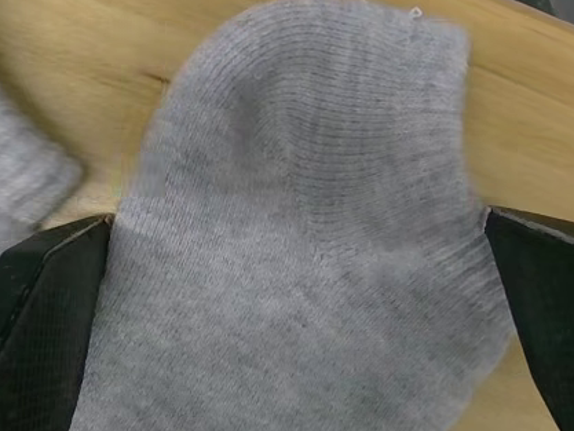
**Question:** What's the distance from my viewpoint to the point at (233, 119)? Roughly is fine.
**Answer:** It's roughly 0.09 m from the lens.

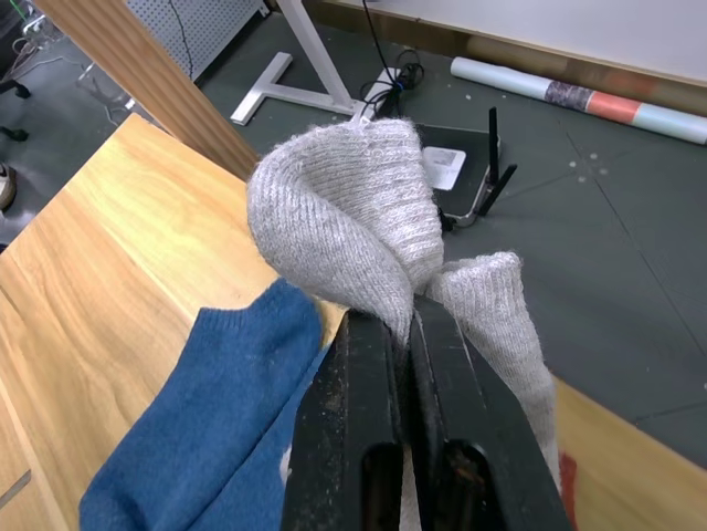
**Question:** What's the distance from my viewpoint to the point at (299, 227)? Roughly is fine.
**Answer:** It's roughly 0.08 m from the lens.

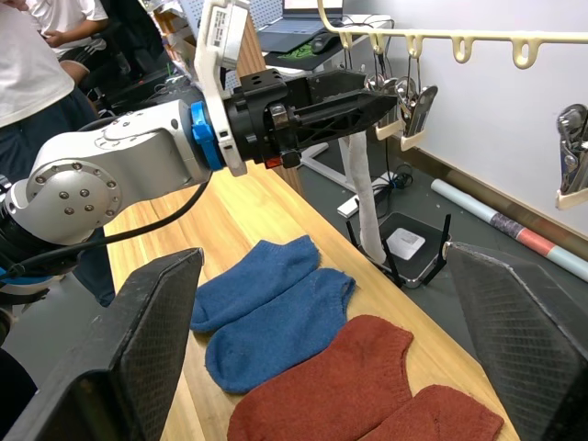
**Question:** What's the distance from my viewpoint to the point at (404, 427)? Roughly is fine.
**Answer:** It's roughly 0.28 m from the lens.

